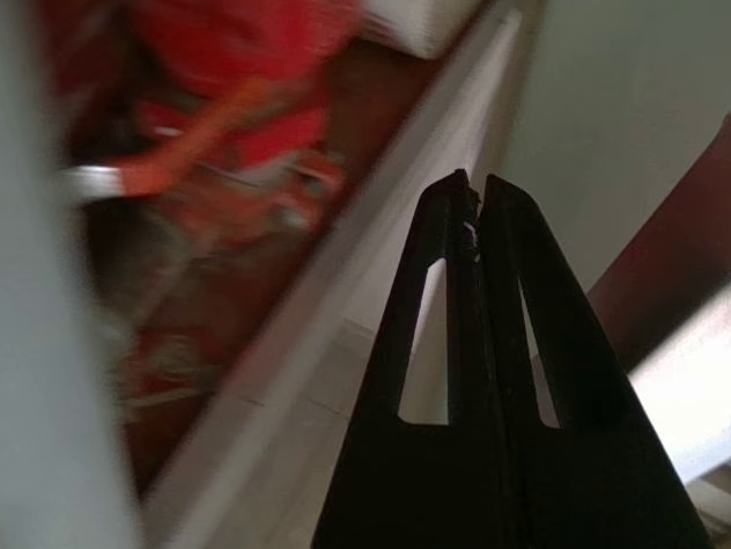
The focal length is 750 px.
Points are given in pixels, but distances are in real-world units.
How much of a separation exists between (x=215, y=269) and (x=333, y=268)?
0.223ft

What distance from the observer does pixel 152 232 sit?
0.41 m

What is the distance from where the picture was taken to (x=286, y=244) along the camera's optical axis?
1.436ft

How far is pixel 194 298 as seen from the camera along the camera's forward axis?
16.59 inches

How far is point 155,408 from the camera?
39.8cm

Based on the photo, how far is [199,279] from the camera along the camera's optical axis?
1.382ft

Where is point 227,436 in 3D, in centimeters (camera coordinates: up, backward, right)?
(-8.1, -39.1, -6.9)

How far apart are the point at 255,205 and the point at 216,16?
0.13m

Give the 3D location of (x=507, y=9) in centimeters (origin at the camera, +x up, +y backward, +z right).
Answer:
(22.7, -62.6, 12.1)

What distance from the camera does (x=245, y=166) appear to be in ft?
1.23

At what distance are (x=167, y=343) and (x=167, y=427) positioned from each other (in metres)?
0.05

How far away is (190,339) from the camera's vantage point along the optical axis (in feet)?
1.38

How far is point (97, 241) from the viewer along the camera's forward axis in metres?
0.41

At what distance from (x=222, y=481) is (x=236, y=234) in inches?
5.08

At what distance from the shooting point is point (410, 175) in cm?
49.8

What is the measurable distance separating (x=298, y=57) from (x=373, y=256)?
179 millimetres

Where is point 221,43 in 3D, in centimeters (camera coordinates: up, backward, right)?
(9.2, -29.6, -5.7)

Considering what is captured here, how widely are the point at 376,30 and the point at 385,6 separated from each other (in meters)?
0.03
